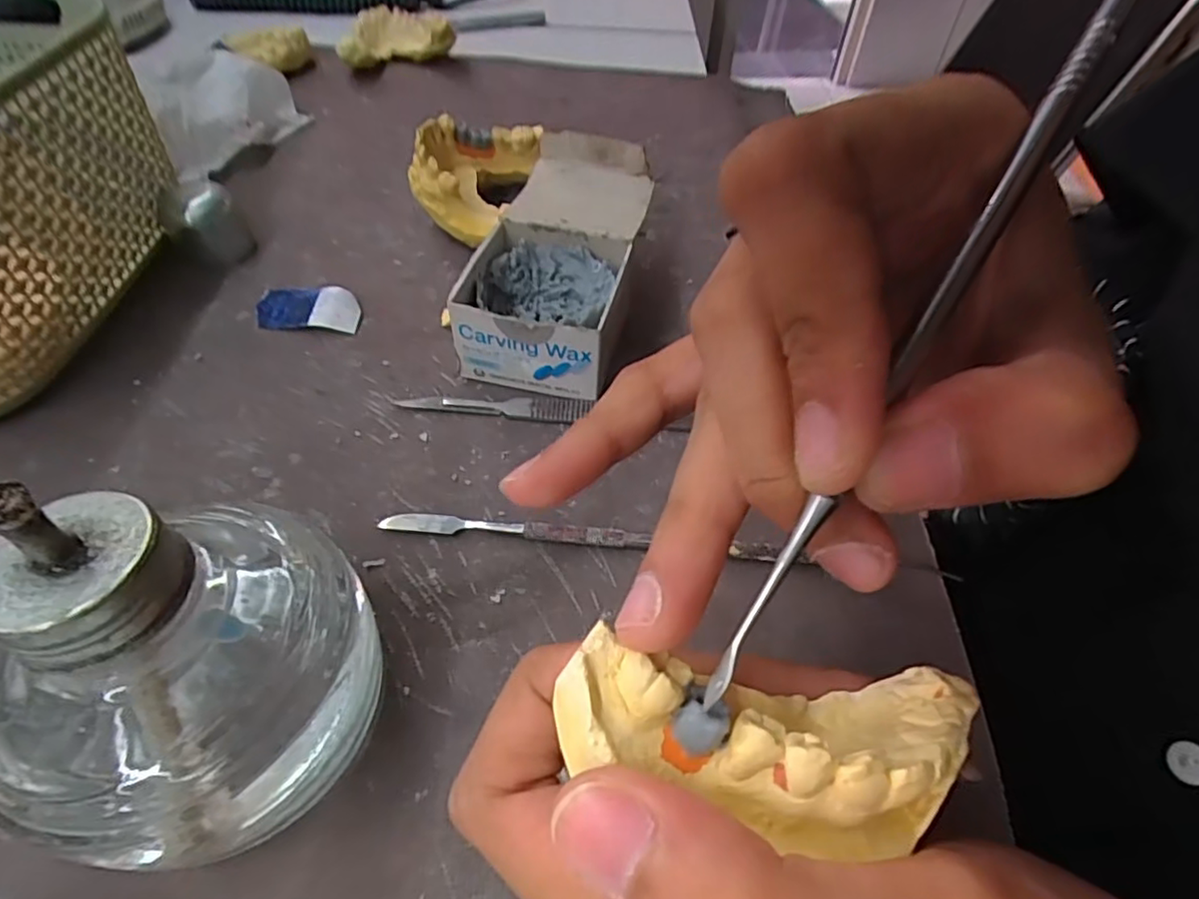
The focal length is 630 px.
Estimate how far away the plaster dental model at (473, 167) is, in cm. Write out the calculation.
Edges: (407, 169), (533, 169)
True size: about 5.9 cm
Size in the image = 533 - 407 = 126 px
Distance from the camera = focal length * true size / size in the image = 630 * 5.9 / 126 = 29.5 cm
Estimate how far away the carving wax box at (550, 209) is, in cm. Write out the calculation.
Edges: (572, 131), (514, 389)
True size: about 10.7 cm
Size in the image = sqrt((572 - 514)^2 + (389 - 131)^2) = 264 px
Distance from the camera = focal length * true size / size in the image = 630 * 10.7 / 264 = 25.5 cm
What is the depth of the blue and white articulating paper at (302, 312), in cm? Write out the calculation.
Edges: (255, 306), (362, 312)
True size: about 4.3 cm
Size in the image = sqrt((362 - 255)^2 + (312 - 306)^2) = 107 px
Distance from the camera = focal length * true size / size in the image = 630 * 4.3 / 107 = 25.3 cm
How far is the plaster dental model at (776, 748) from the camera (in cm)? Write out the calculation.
Edges: (551, 708), (964, 764)
True size: about 6.4 cm
Size in the image = sqrt((964 - 551)^2 + (764 - 708)^2) = 417 px
Distance from the camera = focal length * true size / size in the image = 630 * 6.4 / 417 = 9.7 cm
